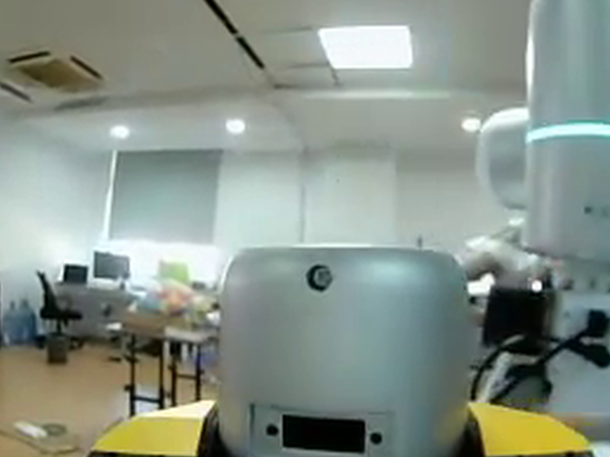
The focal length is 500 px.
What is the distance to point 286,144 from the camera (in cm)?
531.7

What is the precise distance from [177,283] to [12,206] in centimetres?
355.8

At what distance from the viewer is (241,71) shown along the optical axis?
391.7 cm

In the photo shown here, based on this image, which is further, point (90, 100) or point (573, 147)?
point (90, 100)

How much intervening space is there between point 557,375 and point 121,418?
328.7cm

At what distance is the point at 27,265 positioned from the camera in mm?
4998

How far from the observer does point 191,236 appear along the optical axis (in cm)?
536.3

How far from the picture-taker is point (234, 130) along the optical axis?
200.23 inches

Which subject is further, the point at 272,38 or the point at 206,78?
the point at 206,78

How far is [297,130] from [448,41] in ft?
6.984

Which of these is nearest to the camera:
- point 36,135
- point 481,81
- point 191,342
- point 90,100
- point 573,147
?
point 573,147

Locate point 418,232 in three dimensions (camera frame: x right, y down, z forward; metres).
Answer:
(1.148, 0.042, 5.004)

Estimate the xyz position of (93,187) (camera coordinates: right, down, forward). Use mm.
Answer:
(-2681, -481, 5891)

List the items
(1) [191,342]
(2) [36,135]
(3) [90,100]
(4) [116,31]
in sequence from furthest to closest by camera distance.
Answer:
(2) [36,135] → (3) [90,100] → (4) [116,31] → (1) [191,342]

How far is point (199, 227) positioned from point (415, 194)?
234.1cm

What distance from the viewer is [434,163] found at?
5064 mm

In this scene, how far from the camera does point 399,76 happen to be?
3846 millimetres

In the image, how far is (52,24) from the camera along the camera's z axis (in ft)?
9.817

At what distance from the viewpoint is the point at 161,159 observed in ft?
18.235

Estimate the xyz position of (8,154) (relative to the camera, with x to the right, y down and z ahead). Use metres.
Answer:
(-3.246, -0.741, 4.704)

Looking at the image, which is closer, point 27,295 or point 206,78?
point 206,78

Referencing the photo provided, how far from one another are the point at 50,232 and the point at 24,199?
1.767 ft

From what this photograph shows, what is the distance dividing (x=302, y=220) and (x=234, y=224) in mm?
740
